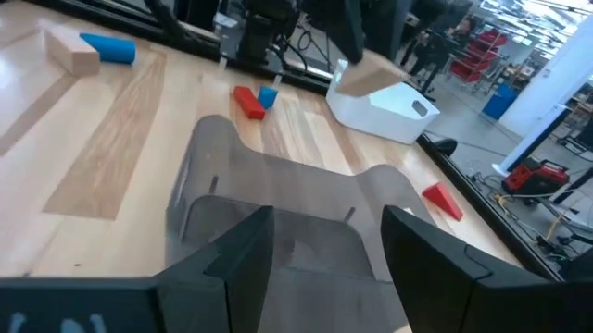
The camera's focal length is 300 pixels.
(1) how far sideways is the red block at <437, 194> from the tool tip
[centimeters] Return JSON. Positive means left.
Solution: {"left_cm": -19.4}
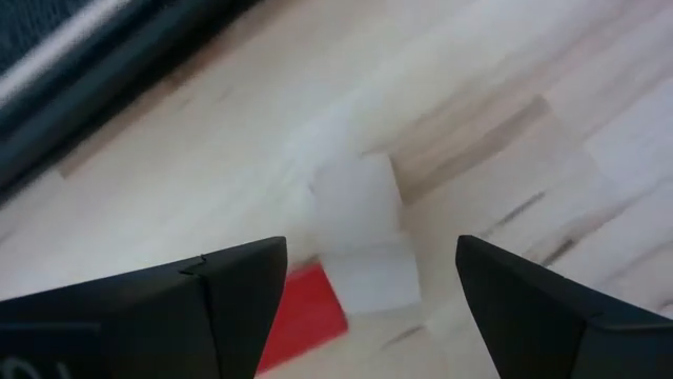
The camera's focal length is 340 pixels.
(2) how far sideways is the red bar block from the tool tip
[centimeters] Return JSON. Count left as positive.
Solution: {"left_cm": 2.1}
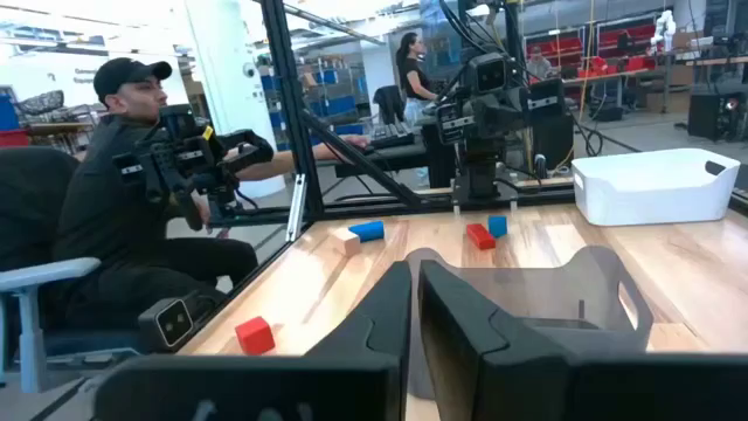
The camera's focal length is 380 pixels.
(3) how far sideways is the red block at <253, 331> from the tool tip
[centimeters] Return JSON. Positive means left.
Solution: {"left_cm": 14.7}
